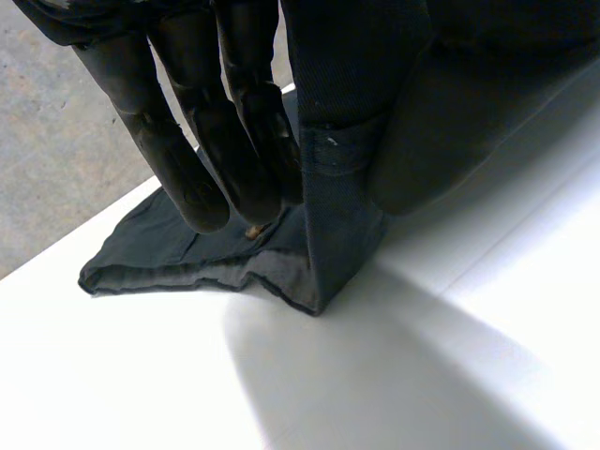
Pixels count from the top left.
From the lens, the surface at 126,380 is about 11.3 in away.
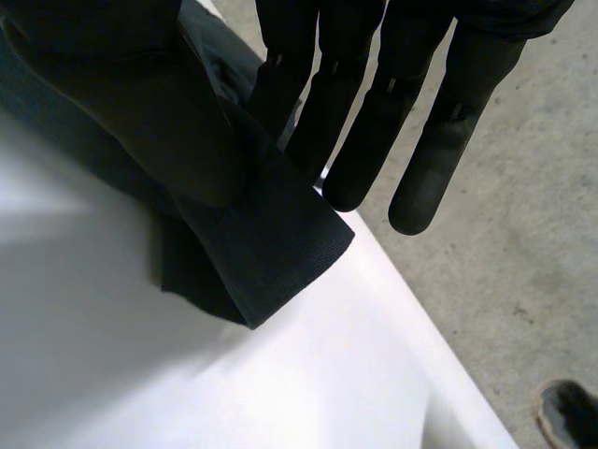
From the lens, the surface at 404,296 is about 19.2 in away.
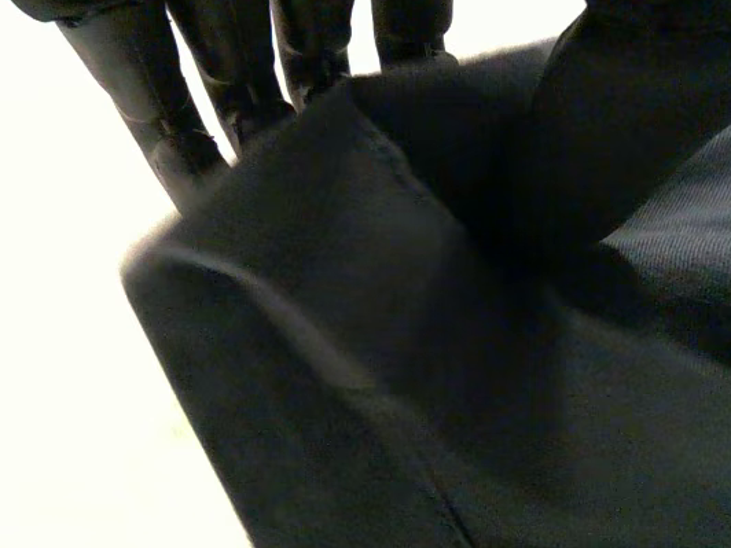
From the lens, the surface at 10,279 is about 19.7 in away.
